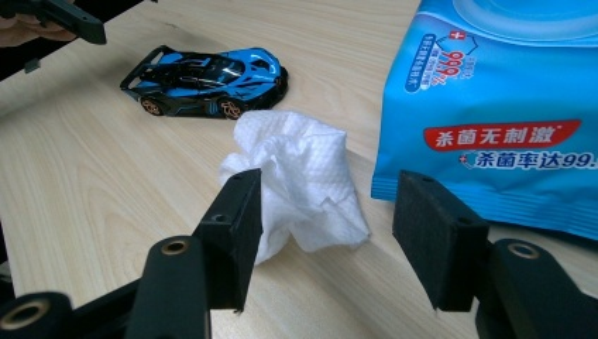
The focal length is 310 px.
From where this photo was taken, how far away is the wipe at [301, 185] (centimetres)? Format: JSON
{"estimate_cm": 14.5}
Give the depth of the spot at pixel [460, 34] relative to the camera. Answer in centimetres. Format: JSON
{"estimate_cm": 14.2}
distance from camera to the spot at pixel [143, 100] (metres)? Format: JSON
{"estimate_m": 0.278}
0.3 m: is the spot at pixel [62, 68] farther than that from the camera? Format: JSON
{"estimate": true}
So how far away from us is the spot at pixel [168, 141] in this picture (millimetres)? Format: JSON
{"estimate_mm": 257}
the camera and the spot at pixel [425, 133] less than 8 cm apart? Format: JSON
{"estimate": false}
